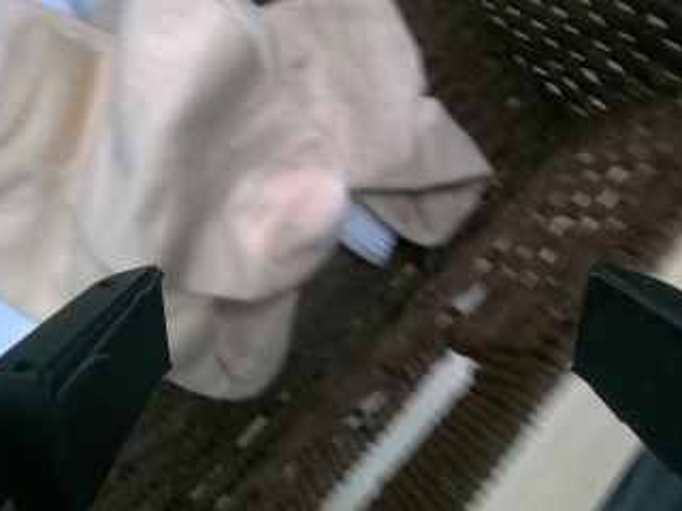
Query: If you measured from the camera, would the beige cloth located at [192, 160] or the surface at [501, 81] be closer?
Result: The beige cloth located at [192, 160]
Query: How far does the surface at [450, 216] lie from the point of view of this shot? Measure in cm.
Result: 21.1 centimetres
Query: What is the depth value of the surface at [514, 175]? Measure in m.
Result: 0.238 metres
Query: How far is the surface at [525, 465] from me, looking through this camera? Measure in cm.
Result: 23.9 centimetres
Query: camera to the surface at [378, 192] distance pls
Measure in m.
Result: 0.196 metres
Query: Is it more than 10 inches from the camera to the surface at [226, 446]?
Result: No
